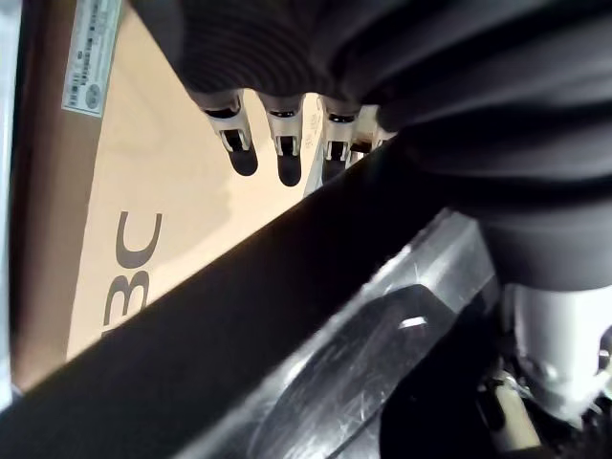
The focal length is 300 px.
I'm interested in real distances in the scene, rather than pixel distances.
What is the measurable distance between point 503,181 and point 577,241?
0.103ft

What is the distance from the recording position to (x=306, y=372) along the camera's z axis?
7.4 cm

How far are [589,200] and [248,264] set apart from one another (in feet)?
0.286

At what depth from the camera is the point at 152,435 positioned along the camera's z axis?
62mm

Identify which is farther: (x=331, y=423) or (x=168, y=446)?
(x=331, y=423)

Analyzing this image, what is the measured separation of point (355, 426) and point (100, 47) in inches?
9.68

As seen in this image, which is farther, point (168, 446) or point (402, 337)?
point (402, 337)

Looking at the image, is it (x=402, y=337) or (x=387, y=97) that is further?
(x=402, y=337)

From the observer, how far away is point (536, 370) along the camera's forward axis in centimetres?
15.9

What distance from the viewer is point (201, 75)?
7.8 cm

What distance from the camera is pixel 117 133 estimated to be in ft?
0.675

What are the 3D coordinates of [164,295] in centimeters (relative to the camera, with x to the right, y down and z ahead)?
(-4.2, 1.3, 8.6)

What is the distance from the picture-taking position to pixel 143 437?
62 millimetres

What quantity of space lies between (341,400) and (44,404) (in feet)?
0.227

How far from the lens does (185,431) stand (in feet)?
0.209

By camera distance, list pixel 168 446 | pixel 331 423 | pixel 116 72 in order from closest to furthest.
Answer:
pixel 168 446, pixel 331 423, pixel 116 72

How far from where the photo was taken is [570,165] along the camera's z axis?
65 millimetres

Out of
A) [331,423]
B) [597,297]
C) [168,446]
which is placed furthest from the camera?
[597,297]

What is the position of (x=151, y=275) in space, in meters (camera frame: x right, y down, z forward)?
(-0.147, 0.025, 0.273)

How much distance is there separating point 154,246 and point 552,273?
0.897ft

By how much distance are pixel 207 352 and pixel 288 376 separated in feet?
0.065

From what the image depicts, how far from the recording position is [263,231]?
0.311ft

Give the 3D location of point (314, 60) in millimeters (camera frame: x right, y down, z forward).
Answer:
(0, -43, 69)
